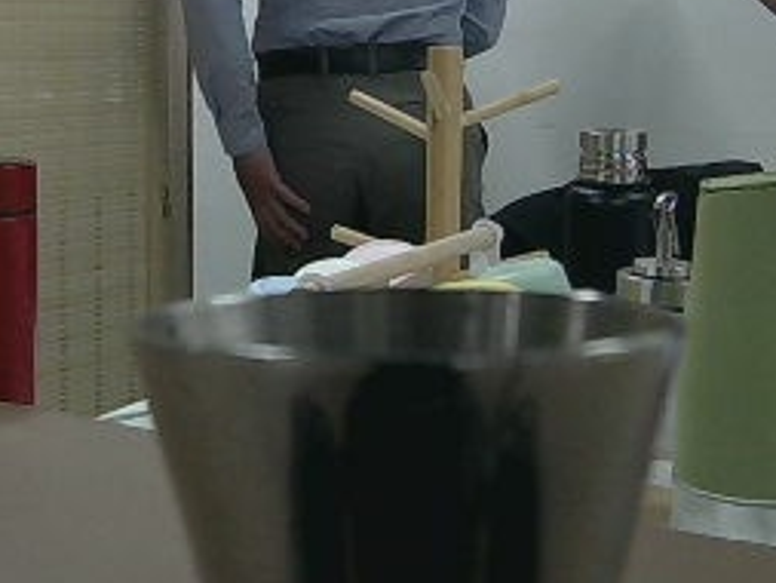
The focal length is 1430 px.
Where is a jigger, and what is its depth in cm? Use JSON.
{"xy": [412, 471], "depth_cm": 13.9}
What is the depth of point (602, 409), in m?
0.14
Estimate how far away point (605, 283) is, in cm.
102.7
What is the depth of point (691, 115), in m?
2.50
